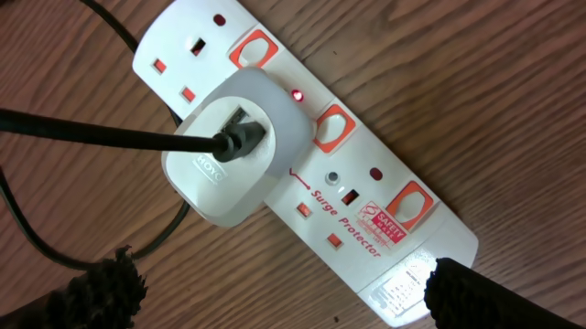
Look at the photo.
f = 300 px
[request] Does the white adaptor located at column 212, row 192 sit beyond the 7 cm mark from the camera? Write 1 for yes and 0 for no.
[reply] 1
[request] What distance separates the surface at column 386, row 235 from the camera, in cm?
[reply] 14.6
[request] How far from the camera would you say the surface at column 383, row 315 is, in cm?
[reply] 15.5
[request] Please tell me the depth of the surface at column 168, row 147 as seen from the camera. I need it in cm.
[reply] 7.8
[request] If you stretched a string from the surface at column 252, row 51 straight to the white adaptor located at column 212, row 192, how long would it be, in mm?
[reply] 72
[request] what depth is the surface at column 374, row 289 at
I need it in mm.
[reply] 153
